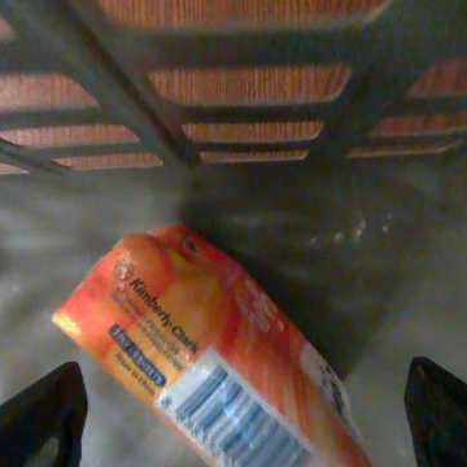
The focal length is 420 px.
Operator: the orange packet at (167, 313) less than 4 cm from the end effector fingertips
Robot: Yes
